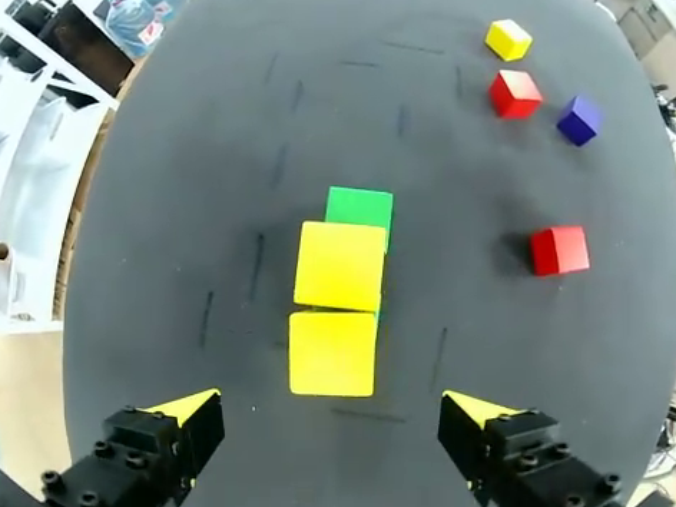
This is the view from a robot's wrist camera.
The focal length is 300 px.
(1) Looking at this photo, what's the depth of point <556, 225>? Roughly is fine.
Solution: 19 cm
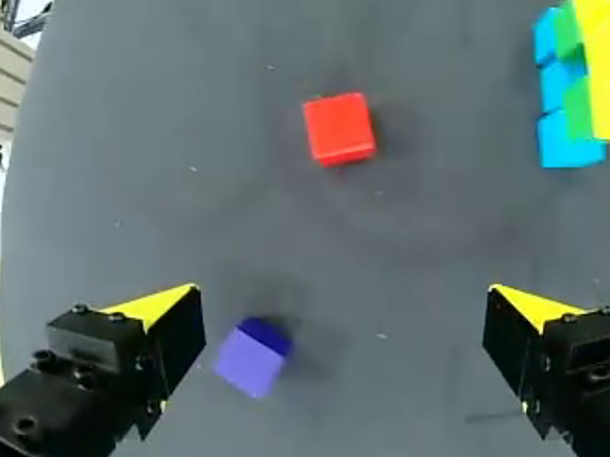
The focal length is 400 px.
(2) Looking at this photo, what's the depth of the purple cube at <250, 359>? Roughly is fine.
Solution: 19 cm
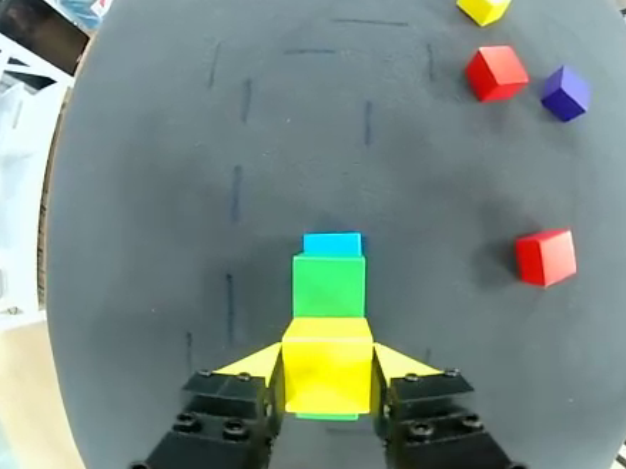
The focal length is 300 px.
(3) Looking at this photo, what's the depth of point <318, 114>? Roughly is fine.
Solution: 19 cm
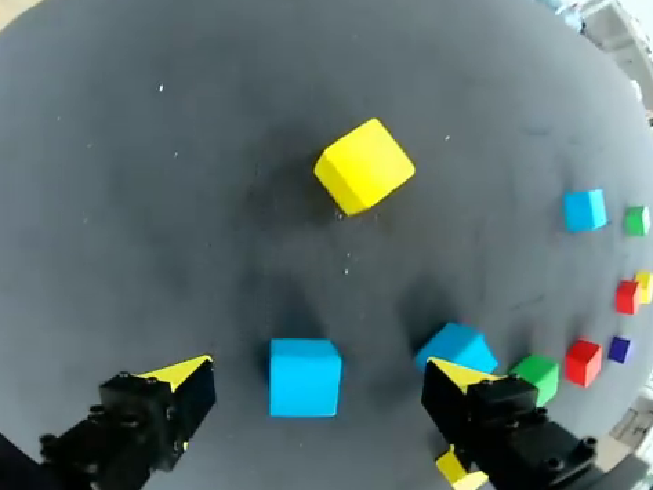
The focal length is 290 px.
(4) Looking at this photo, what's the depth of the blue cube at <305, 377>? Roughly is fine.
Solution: 11 cm
